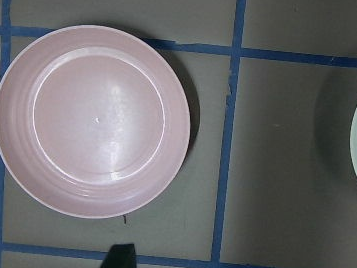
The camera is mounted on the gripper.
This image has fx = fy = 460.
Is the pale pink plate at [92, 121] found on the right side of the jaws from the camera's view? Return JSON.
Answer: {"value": false}
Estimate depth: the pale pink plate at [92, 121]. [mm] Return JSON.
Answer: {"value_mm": 501}
